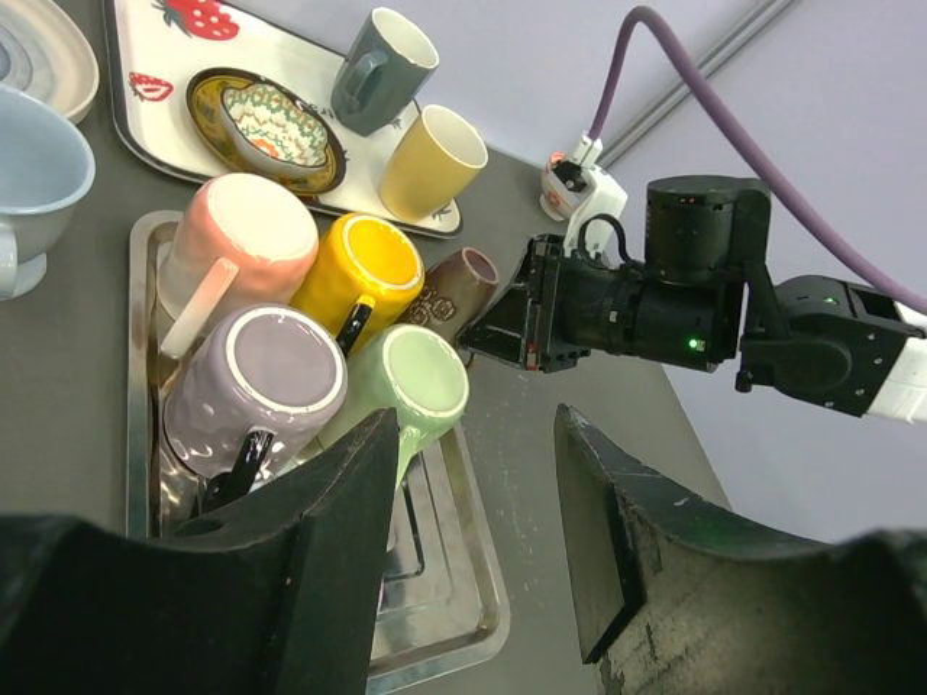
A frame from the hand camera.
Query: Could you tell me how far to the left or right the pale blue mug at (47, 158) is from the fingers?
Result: 0.23m left.
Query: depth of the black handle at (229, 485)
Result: Around 0.30m.
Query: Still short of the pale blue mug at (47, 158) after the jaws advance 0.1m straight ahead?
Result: Yes.
